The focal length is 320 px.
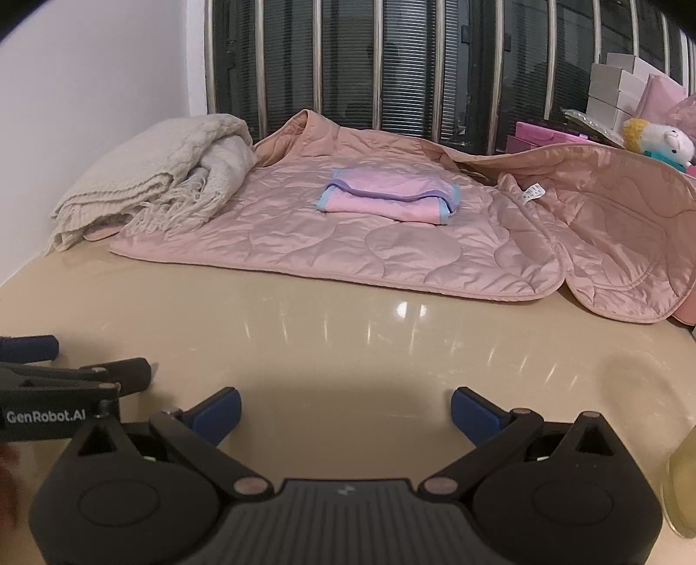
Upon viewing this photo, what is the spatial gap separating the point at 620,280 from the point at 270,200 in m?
0.422

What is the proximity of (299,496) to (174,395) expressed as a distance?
5.31 inches

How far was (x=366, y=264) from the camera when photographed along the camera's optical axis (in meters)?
0.255

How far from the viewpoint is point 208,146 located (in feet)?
1.274

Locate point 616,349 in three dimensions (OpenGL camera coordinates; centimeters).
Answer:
(20.3, -2.7, -17.9)

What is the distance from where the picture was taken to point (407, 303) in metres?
0.224

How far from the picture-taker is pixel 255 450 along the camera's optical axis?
13.3 cm

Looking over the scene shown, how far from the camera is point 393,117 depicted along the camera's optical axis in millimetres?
633

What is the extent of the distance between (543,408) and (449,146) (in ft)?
2.395

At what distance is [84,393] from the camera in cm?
8.1

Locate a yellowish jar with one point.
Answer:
(681, 486)

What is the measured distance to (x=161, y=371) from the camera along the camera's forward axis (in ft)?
0.552

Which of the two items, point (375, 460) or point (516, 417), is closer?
point (516, 417)

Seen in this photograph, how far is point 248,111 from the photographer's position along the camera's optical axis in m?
0.656

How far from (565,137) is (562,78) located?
316 mm

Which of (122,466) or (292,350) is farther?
(292,350)

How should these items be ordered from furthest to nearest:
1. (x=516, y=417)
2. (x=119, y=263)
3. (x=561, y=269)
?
(x=119, y=263), (x=561, y=269), (x=516, y=417)

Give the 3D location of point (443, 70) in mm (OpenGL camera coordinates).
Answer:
(206, 523, -523)
